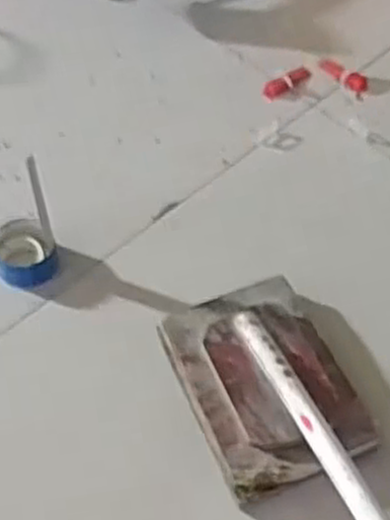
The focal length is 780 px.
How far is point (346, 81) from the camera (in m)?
1.126
